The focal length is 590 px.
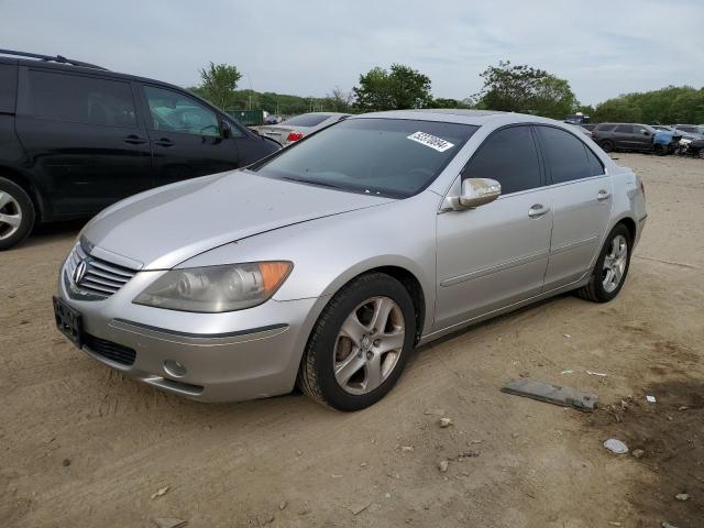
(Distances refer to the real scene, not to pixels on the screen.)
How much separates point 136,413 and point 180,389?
0.49 metres

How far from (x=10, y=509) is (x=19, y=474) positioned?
0.21 meters

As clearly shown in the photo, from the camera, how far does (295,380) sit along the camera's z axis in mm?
2684

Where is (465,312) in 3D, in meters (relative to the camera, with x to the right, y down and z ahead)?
(0.66, 0.28, 3.45)

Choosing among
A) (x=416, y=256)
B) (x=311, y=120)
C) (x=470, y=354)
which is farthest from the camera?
(x=311, y=120)

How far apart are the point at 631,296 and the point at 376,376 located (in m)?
3.09

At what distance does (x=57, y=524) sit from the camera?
85.0 inches

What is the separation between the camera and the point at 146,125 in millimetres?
6164

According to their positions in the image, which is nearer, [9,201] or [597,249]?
[597,249]

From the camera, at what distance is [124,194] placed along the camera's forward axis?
237 inches

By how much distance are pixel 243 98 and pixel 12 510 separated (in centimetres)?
6159

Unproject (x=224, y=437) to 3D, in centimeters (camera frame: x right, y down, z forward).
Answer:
(-58, 79, 273)

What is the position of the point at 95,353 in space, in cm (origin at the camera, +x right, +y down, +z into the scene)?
(-115, 40, 267)

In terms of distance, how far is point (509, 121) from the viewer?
3873mm

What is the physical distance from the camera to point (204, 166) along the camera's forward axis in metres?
6.60

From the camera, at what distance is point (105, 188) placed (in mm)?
5867

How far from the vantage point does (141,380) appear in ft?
8.41

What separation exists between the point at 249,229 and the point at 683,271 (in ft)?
16.4

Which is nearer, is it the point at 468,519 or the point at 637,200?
the point at 468,519

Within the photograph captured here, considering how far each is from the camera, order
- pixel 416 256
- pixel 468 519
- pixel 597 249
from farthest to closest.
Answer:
pixel 597 249, pixel 416 256, pixel 468 519

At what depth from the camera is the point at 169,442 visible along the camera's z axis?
2660mm

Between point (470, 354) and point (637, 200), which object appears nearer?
point (470, 354)

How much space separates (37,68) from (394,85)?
45.7 m
